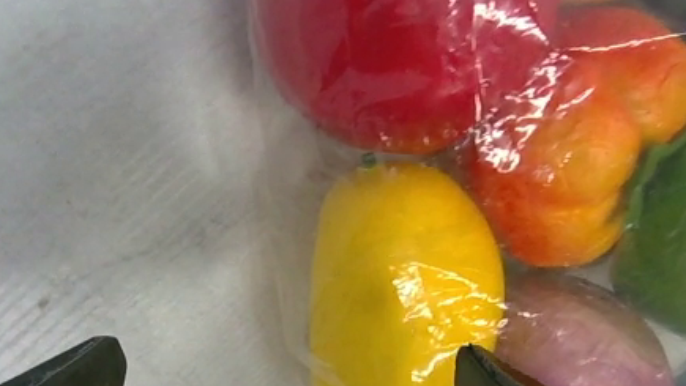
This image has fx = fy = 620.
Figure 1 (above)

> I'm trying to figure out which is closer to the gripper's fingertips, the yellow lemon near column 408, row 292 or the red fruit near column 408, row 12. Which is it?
the yellow lemon
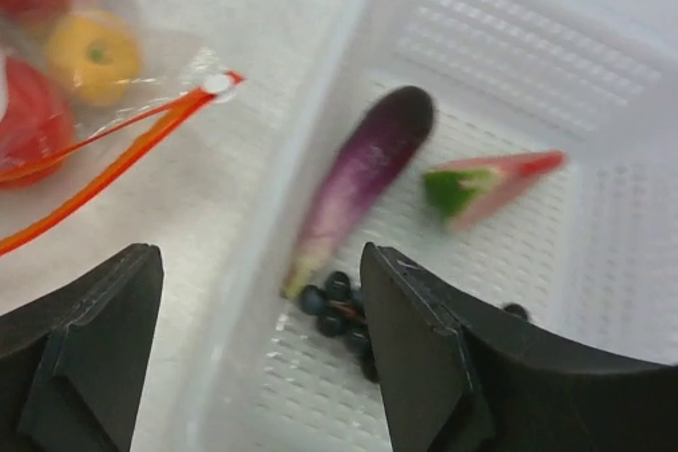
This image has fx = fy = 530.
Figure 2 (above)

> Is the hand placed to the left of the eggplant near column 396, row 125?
yes
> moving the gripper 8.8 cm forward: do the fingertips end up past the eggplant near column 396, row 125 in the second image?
no
